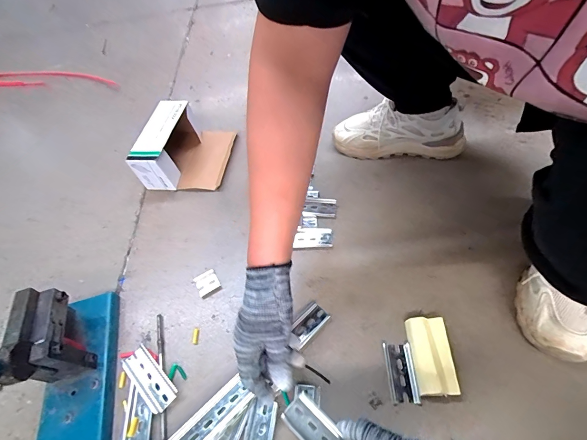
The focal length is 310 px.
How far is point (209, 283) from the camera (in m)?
0.506
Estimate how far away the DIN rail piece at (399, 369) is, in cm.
40.8
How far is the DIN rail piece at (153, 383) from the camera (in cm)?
42.6
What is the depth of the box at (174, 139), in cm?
64.5
